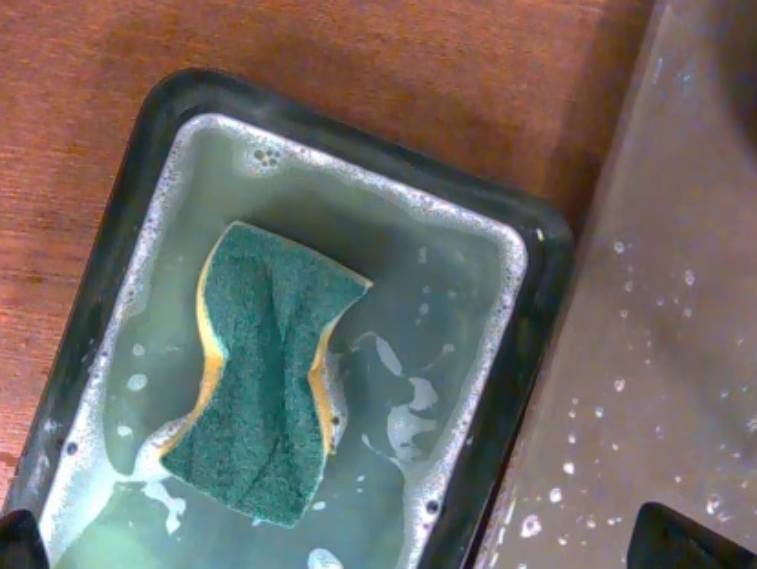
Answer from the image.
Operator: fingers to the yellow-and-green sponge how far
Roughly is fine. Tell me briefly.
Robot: The fingertips are 159 mm from the yellow-and-green sponge.
